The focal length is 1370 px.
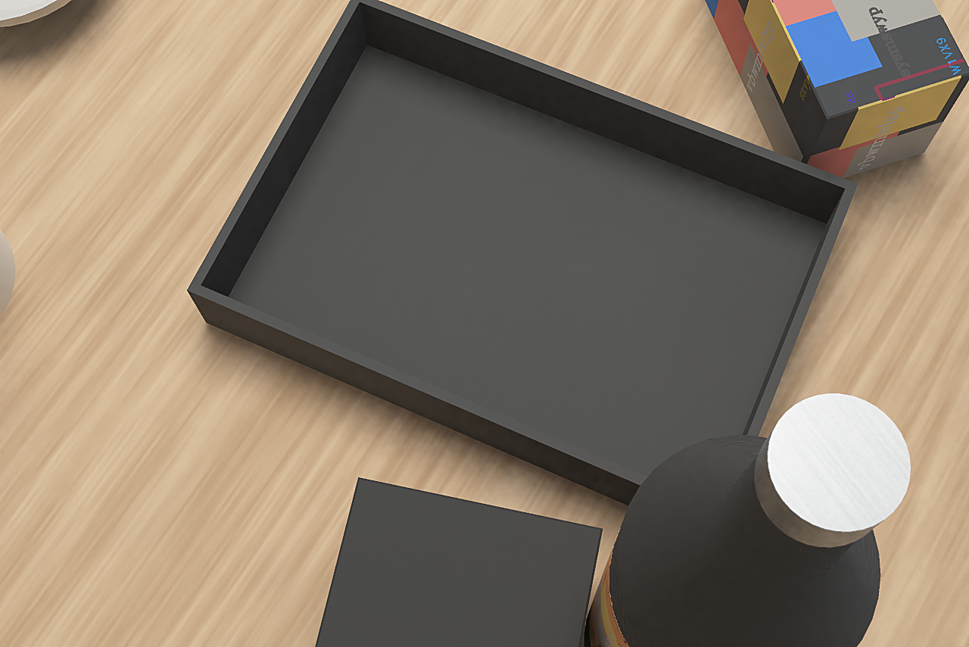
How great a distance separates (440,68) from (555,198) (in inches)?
3.41

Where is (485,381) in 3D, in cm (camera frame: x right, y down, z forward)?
(0.1, 2.6, 60.9)

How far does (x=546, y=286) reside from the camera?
62.4 cm

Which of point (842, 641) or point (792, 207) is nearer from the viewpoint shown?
point (842, 641)

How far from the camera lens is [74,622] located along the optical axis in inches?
22.76

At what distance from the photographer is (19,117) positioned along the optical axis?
662mm

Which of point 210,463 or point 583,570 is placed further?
point 210,463

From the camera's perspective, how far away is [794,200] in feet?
2.056

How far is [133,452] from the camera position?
1.979 feet

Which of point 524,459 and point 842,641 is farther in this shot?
point 524,459

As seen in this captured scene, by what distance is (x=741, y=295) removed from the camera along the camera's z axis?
0.621m

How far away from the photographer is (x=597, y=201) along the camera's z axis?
639 millimetres

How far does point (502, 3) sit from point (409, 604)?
327 millimetres

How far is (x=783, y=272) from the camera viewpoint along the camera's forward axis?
2.051 ft

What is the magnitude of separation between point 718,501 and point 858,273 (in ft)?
0.997

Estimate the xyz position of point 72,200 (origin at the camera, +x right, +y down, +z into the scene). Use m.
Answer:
(-0.195, -0.058, 0.647)

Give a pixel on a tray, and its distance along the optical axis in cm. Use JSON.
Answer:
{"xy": [521, 251], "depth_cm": 63.1}

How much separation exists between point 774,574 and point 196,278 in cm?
33.1
